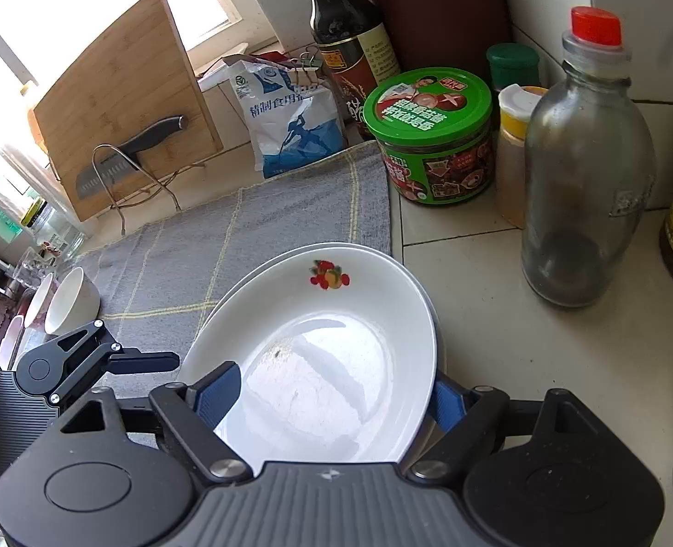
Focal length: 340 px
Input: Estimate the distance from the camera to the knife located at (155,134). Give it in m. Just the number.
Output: 0.358
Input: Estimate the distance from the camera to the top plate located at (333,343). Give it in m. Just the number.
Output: 0.174
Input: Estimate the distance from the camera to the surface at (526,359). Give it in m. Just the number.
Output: 0.176
